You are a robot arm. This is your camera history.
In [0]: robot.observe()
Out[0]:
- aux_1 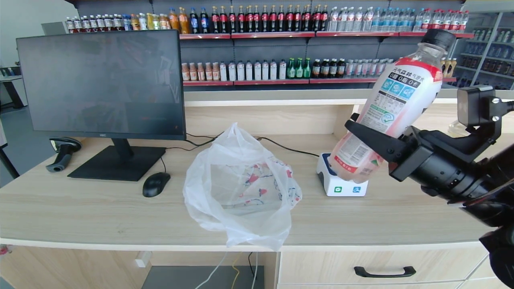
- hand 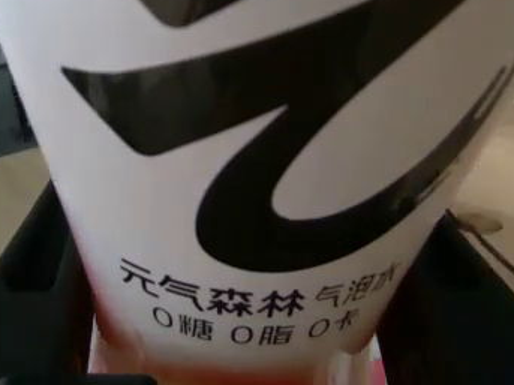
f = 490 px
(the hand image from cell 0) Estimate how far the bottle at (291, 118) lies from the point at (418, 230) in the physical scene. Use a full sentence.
Measured point to point, the point at (418, 230) and the bottle at (291, 118) are 3.0 cm apart.
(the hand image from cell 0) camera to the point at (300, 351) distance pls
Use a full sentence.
The distance from the camera to the point at (300, 351) is 8.1 cm.
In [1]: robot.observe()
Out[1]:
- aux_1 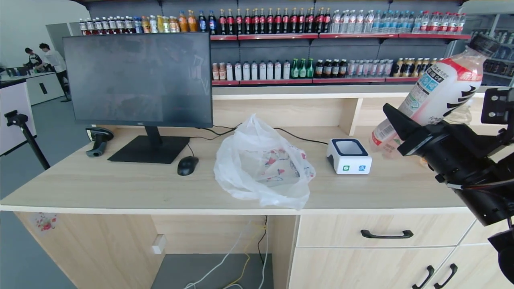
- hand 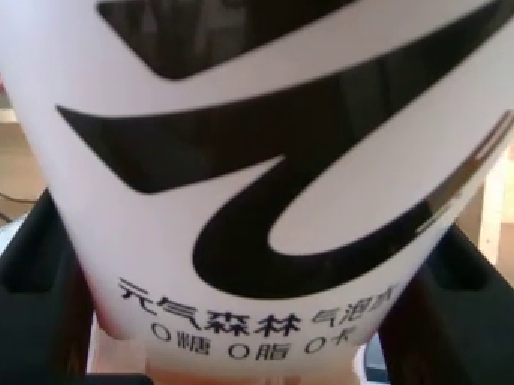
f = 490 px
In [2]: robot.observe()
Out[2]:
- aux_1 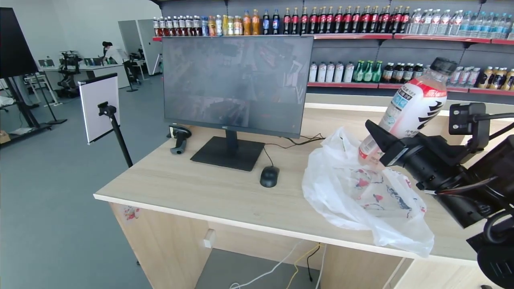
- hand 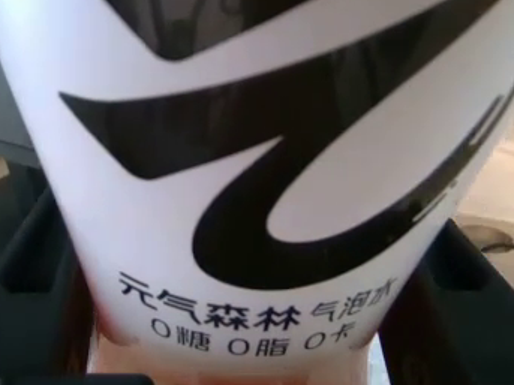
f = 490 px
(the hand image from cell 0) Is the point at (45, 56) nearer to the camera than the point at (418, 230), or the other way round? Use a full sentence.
Of the point at (45, 56) and the point at (418, 230), the one nearer the lens is the point at (45, 56).
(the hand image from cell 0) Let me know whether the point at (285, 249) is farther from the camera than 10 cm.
no
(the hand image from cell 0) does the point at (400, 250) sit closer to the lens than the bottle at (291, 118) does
no
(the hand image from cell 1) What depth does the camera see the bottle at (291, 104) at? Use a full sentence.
Measured from the camera, the bottle at (291, 104) is 4.9 cm away.
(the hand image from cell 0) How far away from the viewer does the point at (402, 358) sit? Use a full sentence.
The point at (402, 358) has a depth from the camera of 9.0 cm.
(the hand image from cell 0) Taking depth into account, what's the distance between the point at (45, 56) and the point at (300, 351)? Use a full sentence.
The vector from the point at (45, 56) to the point at (300, 351) has a length of 5.9 cm.
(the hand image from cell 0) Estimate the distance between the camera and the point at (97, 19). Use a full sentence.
In camera coordinates, the point at (97, 19) has a depth of 4.4 cm.
